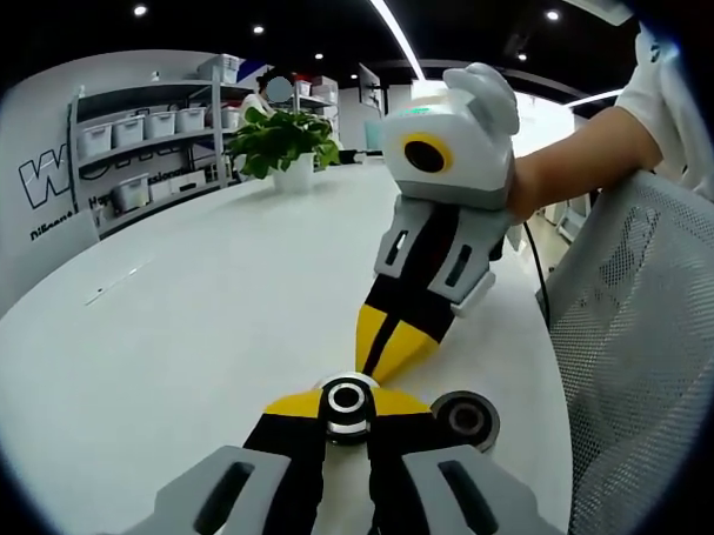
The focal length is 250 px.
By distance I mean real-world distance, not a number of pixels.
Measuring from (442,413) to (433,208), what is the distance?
0.126 m

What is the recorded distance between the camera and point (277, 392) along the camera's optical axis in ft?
0.461

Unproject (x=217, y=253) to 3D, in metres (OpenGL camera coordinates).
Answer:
(-0.219, 0.024, -0.347)

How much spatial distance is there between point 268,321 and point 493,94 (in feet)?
0.754

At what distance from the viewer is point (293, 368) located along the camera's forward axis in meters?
0.160

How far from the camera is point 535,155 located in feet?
0.527

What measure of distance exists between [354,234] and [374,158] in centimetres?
183.1

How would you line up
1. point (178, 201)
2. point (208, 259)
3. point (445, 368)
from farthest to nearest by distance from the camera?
point (178, 201), point (208, 259), point (445, 368)

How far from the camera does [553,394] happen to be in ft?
0.388

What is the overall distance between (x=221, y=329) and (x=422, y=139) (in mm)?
210

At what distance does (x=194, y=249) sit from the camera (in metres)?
0.368

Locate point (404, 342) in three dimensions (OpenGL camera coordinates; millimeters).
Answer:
(26, -41, -131)

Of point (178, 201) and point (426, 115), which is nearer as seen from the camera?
point (426, 115)

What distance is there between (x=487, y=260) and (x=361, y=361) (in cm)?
9.3

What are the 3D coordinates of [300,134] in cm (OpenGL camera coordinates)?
(-16.6, 39.5, -65.2)

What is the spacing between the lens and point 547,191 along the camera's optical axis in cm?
16.2

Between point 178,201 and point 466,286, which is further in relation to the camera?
point 178,201

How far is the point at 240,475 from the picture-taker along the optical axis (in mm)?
44

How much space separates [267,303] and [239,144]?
63.7 cm

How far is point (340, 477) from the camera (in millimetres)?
92

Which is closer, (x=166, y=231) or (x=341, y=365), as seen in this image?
(x=341, y=365)

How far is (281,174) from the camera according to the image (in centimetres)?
72.5

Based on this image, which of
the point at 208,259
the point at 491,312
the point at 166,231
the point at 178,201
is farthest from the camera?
the point at 178,201
